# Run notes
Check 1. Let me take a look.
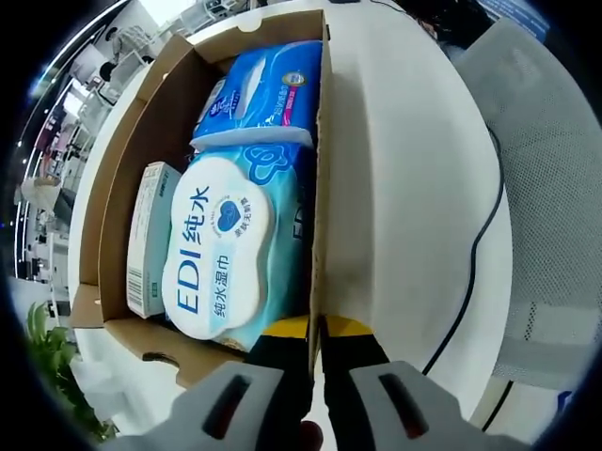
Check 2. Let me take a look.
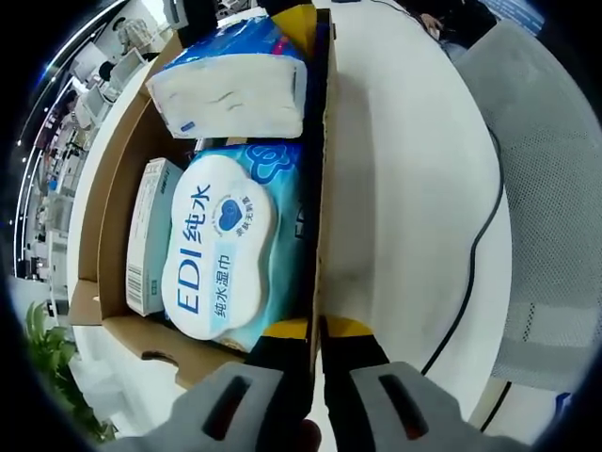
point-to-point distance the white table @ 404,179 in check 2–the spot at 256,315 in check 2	5.6 in
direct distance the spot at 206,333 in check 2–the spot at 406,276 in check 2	5.4 in
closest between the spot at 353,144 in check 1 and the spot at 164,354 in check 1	The spot at 164,354 in check 1
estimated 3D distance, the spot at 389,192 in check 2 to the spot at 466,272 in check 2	3.7 in
